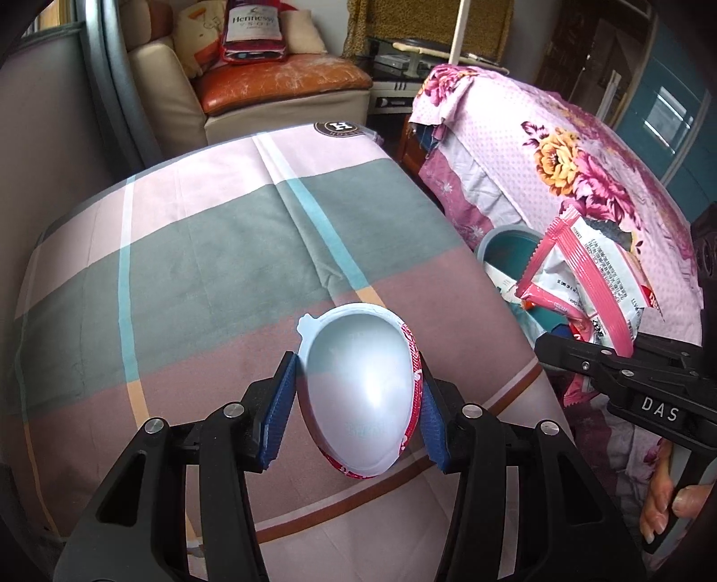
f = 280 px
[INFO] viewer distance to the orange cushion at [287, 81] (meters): 0.727
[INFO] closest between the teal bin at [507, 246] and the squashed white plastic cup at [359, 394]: squashed white plastic cup
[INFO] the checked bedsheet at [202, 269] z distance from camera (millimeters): 221
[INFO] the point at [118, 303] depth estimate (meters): 0.193
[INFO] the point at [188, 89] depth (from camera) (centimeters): 56.6
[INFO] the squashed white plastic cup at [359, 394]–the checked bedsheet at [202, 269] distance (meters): 0.189
